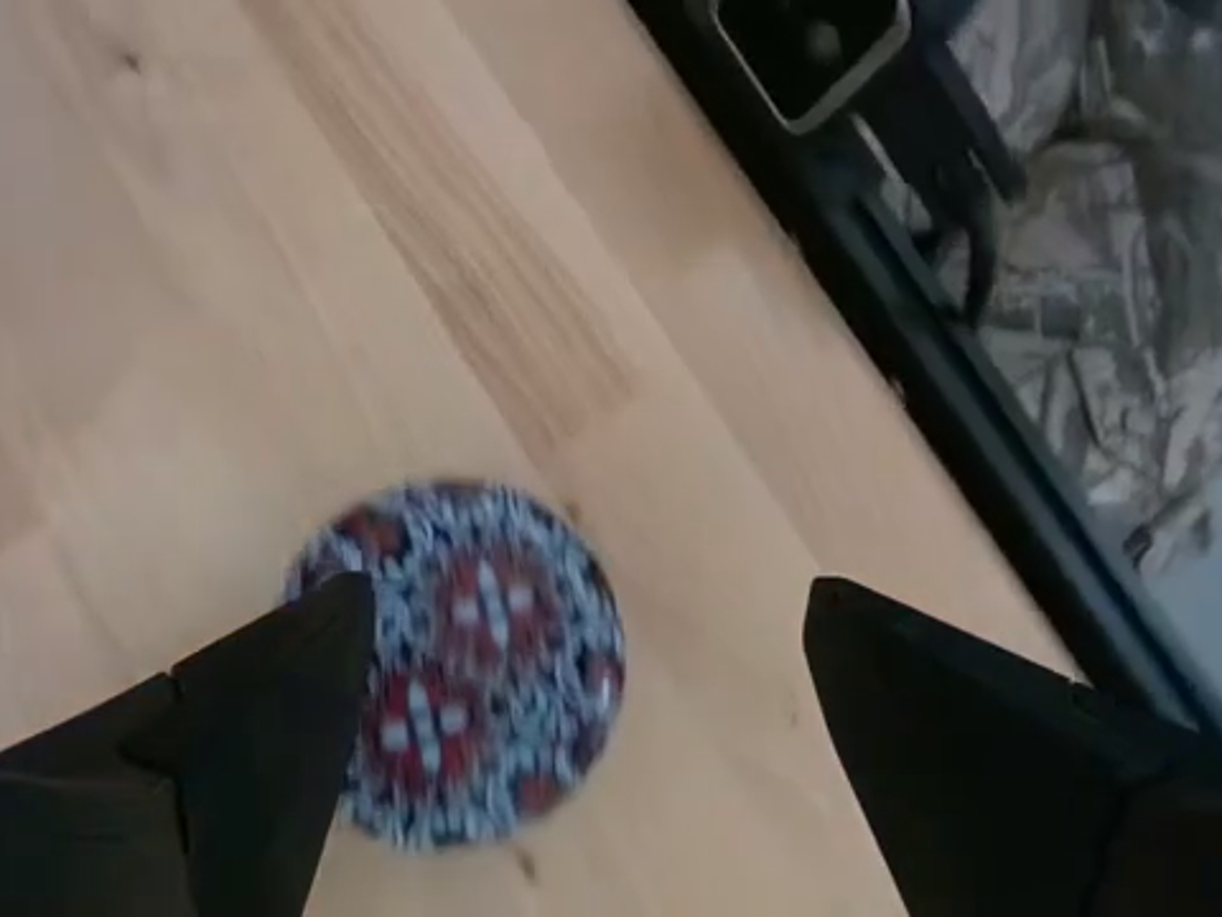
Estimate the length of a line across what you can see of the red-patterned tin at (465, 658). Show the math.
Real span ≈ 6.1 cm
Edge pixels: (418, 483), (513, 832)
Apparent span = √((513 - 418)² + (832 - 483)²) = 362 px
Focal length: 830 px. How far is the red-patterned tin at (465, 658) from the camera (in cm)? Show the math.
Depth = focal length · real span / apparent span = 830 · 6.1 / 362 = 14.0 cm
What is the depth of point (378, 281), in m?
0.193
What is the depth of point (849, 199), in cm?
21.7
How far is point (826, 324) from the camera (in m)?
0.217
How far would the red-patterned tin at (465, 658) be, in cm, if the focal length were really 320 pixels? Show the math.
Depth = focal length · real span / apparent span = 320 · 6.1 / 362 = 5.4 cm
